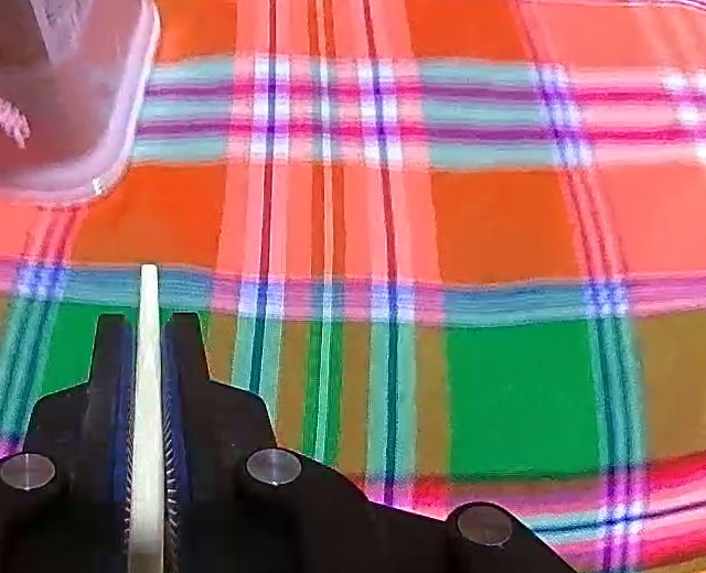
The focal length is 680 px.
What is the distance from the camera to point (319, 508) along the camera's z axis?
75 mm

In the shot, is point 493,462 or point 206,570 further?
point 493,462

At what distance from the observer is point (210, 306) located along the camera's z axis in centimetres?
18.5

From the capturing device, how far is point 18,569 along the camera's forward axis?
0.203 feet

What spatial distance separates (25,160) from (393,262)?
0.115 meters

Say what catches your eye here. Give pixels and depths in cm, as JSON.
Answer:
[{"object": "bright plaid cloth", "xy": [421, 110], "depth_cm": 22.2}]

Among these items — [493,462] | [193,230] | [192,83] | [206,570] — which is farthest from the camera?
[192,83]

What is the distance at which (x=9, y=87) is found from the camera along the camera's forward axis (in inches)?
6.17

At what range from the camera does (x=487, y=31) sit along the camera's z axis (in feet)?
0.790

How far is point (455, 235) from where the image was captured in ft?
0.659

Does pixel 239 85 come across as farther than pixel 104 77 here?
Yes

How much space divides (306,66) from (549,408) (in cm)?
13.8

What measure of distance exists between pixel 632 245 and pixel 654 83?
7.5cm

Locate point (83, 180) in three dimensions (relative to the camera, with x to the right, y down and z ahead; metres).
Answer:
(-0.083, -0.032, 0.197)

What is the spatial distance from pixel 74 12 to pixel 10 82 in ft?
0.084

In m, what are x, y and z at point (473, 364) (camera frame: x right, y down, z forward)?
(0.034, 0.022, 0.184)

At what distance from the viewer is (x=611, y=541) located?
6.51 inches

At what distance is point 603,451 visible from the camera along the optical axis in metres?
0.174
